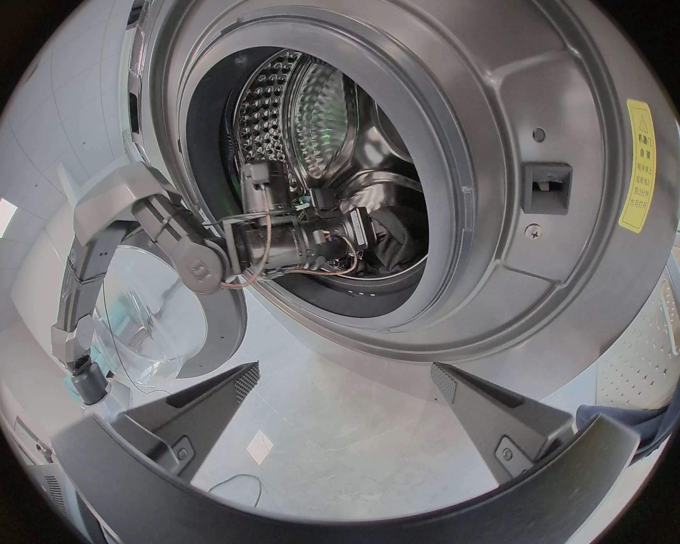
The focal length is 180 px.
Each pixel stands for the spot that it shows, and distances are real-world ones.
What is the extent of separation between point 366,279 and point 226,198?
0.251 metres

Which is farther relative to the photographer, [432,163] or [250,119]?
[250,119]

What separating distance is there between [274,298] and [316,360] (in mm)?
326

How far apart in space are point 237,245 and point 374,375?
381 millimetres

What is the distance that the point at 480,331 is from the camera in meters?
0.119

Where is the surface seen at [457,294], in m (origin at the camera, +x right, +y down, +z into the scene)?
(0.078, 0.016, 0.110)

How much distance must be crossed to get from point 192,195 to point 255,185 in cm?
16.9

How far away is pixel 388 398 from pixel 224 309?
0.430 m

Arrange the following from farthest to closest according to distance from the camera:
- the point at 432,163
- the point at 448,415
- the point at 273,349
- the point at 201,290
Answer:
the point at 273,349 > the point at 448,415 > the point at 201,290 > the point at 432,163

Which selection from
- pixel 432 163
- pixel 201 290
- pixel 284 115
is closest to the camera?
pixel 432 163

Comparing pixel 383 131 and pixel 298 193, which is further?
pixel 298 193

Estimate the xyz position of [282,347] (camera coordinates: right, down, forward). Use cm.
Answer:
(-23.0, 30.0, 67.2)

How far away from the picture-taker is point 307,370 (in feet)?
1.808

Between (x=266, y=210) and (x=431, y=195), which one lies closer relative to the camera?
(x=431, y=195)

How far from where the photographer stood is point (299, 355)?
0.612 m

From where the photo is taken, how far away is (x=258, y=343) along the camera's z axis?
73.7 centimetres

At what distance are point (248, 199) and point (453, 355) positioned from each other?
268 mm

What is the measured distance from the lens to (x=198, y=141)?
149 millimetres

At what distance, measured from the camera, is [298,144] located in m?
0.409

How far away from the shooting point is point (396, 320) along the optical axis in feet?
0.557

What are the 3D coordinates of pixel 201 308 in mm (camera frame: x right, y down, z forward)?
(-272, 73, 303)

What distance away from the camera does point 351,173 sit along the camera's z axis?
1.282 feet

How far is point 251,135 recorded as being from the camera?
0.336 meters
